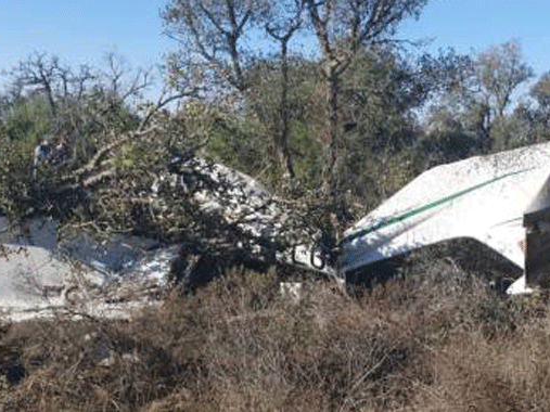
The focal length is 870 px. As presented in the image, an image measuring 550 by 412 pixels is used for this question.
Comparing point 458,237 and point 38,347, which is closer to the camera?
point 38,347

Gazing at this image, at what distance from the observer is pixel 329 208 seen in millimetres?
8189

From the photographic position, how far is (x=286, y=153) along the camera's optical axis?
13362 mm

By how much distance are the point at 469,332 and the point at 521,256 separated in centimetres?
152

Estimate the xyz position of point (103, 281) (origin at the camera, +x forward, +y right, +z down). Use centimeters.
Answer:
(748, -146, 64)

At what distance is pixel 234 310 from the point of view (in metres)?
6.32

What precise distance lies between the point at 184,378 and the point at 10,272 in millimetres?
2491

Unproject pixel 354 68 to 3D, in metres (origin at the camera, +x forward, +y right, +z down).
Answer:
(15.00, 1.36, -2.36)

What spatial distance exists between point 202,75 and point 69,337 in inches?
177

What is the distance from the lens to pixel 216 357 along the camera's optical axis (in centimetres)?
563

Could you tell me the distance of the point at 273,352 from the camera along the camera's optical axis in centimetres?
551

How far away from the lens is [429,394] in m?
5.15

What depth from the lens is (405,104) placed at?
15.7 metres

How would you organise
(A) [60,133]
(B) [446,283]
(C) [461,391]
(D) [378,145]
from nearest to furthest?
1. (C) [461,391]
2. (B) [446,283]
3. (A) [60,133]
4. (D) [378,145]

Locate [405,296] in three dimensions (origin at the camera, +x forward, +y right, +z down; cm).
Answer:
(672, 101, 70)

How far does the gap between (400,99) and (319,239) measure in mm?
8002

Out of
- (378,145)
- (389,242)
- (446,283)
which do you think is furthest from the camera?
(378,145)

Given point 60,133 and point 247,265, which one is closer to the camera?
point 247,265

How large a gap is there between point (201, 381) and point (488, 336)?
2.10 m

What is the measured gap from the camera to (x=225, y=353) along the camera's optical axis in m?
5.59

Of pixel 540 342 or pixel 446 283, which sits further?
pixel 446 283

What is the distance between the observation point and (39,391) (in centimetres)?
541

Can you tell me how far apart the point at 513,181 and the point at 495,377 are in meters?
2.98
